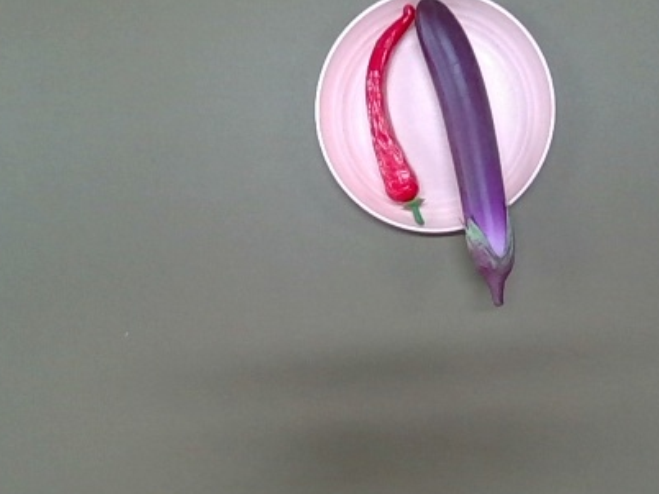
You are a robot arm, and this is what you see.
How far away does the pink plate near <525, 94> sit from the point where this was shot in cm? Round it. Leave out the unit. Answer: 52
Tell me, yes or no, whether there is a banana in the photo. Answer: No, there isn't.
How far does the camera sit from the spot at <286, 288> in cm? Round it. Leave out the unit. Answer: 57
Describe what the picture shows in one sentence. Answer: A red chili pepper and a long purple eggplant rest on a round pink plate on a plain grey surface.
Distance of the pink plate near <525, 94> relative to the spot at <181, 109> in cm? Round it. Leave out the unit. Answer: 29
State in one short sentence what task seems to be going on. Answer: Vegetables seem to be being placed on or taken off a plate.
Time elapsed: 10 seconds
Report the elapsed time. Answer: 10 seconds
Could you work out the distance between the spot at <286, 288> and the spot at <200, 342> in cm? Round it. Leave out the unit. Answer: 9
